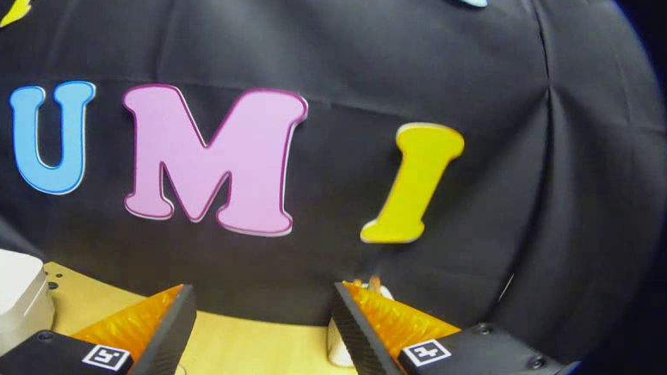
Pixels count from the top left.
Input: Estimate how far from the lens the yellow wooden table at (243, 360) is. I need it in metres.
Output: 0.472 m
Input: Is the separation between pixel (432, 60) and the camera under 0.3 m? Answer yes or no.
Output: no
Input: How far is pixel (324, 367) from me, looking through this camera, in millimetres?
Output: 491 mm
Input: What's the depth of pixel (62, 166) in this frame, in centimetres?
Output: 38.5 cm
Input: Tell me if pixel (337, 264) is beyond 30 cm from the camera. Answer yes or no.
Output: yes
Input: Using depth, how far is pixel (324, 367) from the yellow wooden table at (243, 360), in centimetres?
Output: 17.6 cm
